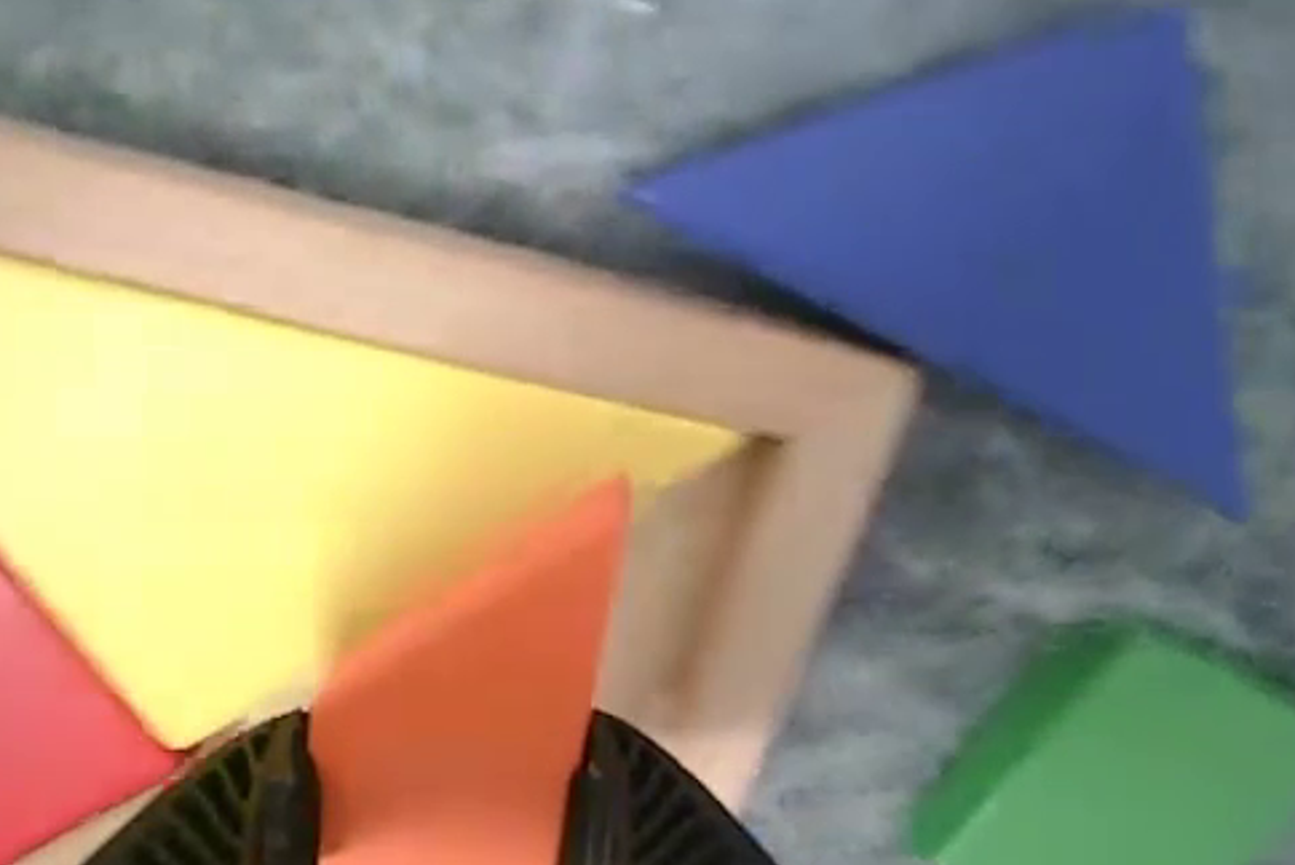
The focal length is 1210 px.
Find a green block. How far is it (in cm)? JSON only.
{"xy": [1127, 780], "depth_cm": 14.0}
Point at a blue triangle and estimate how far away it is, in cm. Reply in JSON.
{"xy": [1020, 204], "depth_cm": 11.4}
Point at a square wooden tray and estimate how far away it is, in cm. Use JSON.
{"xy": [432, 285], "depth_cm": 11.7}
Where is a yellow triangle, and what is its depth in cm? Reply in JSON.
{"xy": [218, 445], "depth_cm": 12.4}
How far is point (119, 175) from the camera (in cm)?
11.2
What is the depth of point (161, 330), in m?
0.12
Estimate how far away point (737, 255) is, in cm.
11.9
